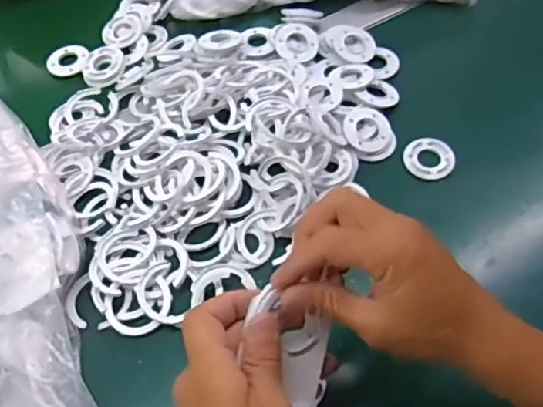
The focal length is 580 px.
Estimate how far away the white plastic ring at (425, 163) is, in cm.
52.7
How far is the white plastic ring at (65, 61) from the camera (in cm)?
63.1
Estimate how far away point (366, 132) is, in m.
0.533
